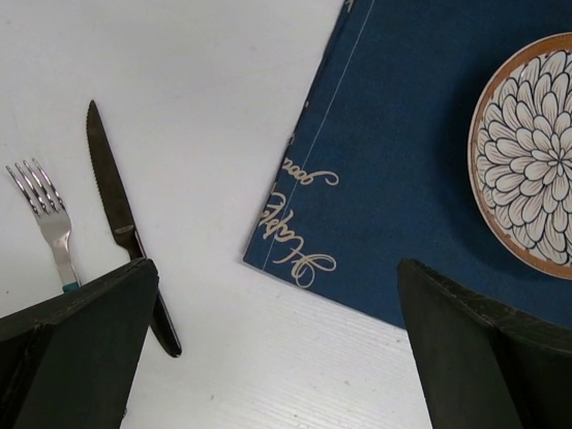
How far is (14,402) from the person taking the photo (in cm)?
7.5

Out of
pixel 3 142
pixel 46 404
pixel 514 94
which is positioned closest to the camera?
pixel 46 404

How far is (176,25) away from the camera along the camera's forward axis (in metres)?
0.337

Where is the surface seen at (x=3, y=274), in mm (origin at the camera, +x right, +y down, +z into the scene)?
(-222, 47, 317)

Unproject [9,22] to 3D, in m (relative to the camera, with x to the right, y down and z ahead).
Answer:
(-0.221, -0.154, 0.327)

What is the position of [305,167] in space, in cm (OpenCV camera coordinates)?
(1.6, -3.9, 33.9)

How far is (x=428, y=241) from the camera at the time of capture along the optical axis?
13.64 inches

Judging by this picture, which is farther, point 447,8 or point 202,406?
point 447,8

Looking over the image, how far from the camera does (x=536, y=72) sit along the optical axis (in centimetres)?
34.5

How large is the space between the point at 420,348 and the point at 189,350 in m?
0.244

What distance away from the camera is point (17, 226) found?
31.9cm

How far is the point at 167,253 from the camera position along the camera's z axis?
0.328 meters

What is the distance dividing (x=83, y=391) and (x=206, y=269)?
0.761ft

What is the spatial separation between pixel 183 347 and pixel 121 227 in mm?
109

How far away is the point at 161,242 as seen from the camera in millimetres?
328

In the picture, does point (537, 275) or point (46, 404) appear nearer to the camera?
point (46, 404)

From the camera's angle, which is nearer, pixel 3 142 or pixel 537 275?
pixel 3 142

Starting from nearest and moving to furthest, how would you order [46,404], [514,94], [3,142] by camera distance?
[46,404], [3,142], [514,94]

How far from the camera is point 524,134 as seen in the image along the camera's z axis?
0.353 meters

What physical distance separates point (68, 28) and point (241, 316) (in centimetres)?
27.3

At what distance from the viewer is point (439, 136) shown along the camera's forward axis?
0.351 meters

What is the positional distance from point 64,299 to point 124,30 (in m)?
0.296

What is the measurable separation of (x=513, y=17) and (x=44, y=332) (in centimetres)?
43.0
